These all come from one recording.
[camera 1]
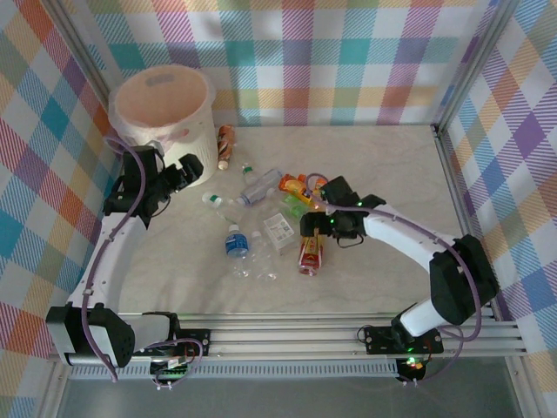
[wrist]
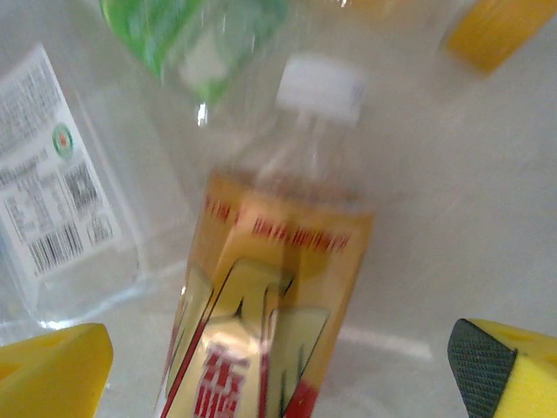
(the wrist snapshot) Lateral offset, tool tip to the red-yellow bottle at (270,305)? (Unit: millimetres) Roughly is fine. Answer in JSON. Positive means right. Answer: {"right_mm": -3}
